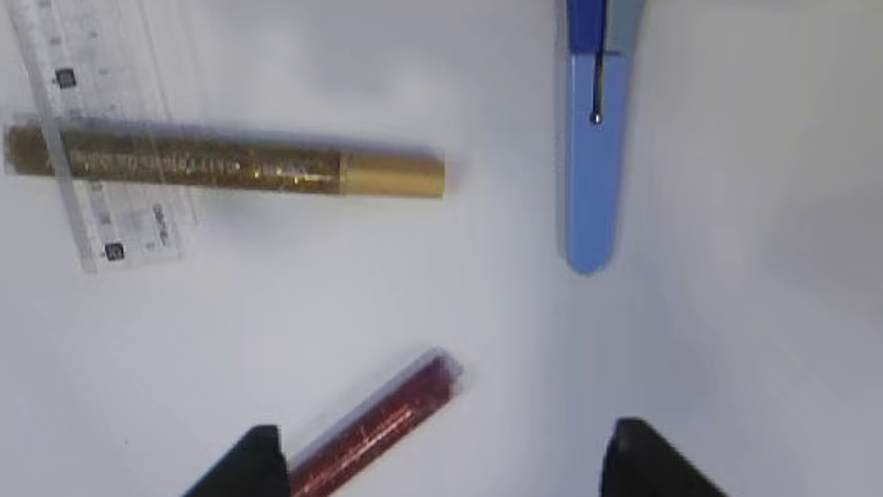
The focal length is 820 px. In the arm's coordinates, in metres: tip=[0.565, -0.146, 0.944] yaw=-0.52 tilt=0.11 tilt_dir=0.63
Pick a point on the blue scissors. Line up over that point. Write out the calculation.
Blue scissors: pixel (592, 70)
Going straight down, the gripper lands at: (409, 203)
Error right in the picture ~ 0.057 m
Error up in the picture ~ 0.042 m
Picture right, in the arm's axes = (cos(yaw), sin(yaw)) = (cos(-0.52), sin(-0.52)) = (0.868, -0.497)
Picture up, in the arm's axes = (-sin(yaw), cos(yaw)) = (0.497, 0.868)
Move = error right * picture right + error up * picture up = 0.057 * (0.868, -0.497) + 0.042 * (0.497, 0.868) = (0.070, 0.008) m
Target = tip + move = (0.565, -0.146) + (0.070, 0.008) = (0.635, -0.138) m
Distance to move = sqrt(0.070**2 + 0.008**2) = 0.070 m
Lined up before moving (within 0.02 m)? 0.070 >= 0.02, so no
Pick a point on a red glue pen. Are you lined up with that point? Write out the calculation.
Red glue pen: pixel (370, 439)
Going straight down, the gripper lands at: (409, 203)
Error right in the picture ~ -0.014 m
Error up in the picture ~ -0.076 m
Picture right, in the arm's axes = (cos(yaw), sin(yaw)) = (cos(-0.52), sin(-0.52)) = (0.868, -0.497)
Picture up, in the arm's axes = (-sin(yaw), cos(yaw)) = (0.497, 0.868)
Move = error right * picture right + error up * picture up = -0.014 * (0.868, -0.497) + (-0.076) * (0.497, 0.868) = (-0.050, -0.059) m
Target = tip + move = (0.565, -0.146) + (-0.050, -0.059) = (0.515, -0.205) m
Distance to move = sqrt((-0.050)**2 + (-0.059)**2) = 0.077 m
Lined up (within 0.02 m)? 0.077 >= 0.02, so no
